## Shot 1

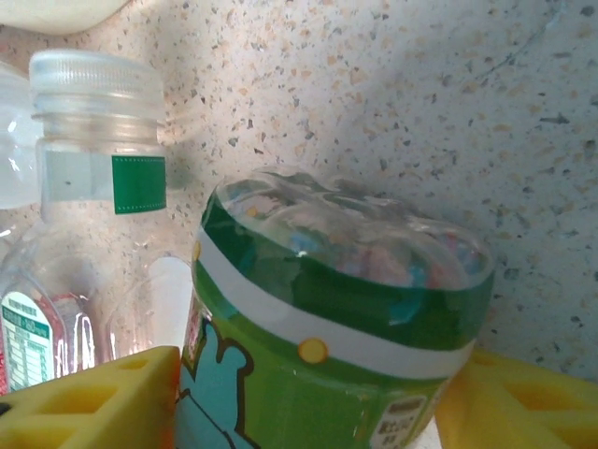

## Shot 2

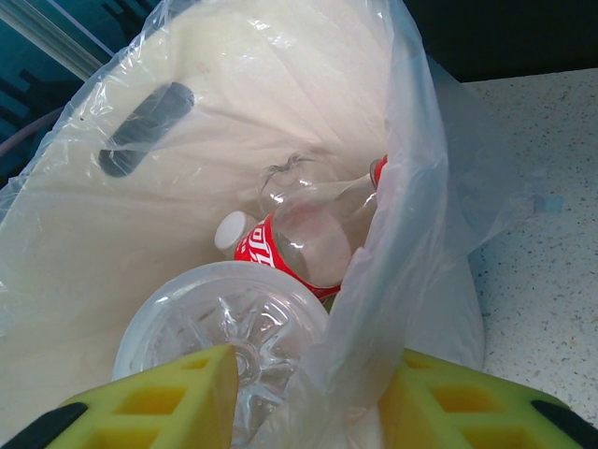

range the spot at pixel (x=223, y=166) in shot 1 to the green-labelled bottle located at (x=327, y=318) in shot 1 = 0.093 meters
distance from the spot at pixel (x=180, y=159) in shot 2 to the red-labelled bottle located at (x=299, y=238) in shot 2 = 0.132 meters
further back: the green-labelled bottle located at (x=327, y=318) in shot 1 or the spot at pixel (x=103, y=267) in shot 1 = The spot at pixel (x=103, y=267) in shot 1
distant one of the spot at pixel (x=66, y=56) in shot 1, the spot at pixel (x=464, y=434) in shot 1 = The spot at pixel (x=66, y=56) in shot 1
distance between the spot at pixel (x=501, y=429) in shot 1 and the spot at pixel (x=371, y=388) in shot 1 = 0.025 meters
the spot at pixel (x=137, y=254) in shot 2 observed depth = 0.280 meters
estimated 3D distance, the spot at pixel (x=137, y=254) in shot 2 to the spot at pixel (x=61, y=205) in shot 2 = 0.062 meters
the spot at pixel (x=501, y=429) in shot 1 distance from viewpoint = 0.063 meters
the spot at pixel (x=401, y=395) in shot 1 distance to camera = 0.061 meters
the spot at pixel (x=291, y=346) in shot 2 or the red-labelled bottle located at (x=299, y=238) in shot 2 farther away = The red-labelled bottle located at (x=299, y=238) in shot 2
